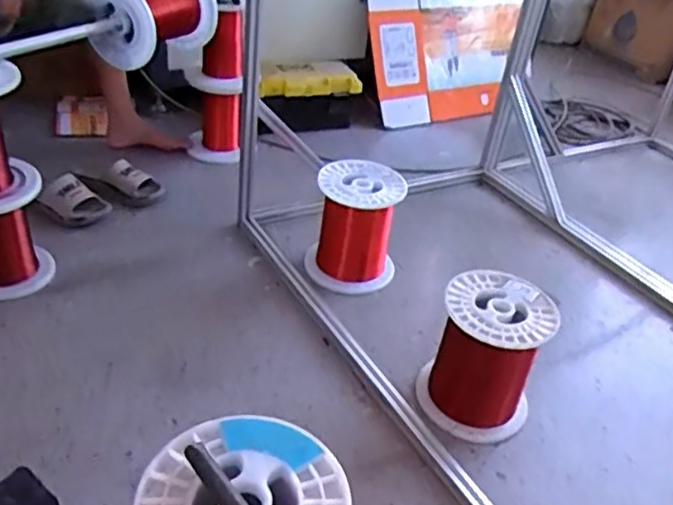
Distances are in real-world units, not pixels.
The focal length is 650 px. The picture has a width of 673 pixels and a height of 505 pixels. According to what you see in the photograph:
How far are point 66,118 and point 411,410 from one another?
4.422 ft

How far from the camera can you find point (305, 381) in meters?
1.240

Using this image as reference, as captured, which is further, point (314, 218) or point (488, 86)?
point (488, 86)

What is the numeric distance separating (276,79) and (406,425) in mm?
1153

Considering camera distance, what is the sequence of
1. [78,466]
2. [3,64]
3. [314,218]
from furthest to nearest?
[314,218]
[3,64]
[78,466]

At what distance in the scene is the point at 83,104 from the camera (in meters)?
2.002

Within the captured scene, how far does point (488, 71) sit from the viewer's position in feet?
7.713

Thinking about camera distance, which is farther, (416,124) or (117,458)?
(416,124)

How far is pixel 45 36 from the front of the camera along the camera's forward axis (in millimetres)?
1233

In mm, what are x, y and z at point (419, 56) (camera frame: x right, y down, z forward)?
(278, -658, 2181)

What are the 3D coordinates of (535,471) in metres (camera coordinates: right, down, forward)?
(0.346, 0.380, 1.127)

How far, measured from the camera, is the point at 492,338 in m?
1.049

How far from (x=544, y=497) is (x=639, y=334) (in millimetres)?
524

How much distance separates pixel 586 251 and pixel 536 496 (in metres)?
0.786

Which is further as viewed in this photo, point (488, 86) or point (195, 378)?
point (488, 86)

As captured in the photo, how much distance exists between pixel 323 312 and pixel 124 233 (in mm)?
505

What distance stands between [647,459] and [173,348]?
35.43 inches

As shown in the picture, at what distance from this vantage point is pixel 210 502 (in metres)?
0.524

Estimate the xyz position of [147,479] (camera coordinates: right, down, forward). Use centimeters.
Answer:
(-15.3, 18.4, 52.6)

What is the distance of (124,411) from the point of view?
3.628ft

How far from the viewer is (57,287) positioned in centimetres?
136.8

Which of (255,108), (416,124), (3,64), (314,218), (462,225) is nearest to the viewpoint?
(3,64)

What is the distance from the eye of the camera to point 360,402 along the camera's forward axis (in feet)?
3.948
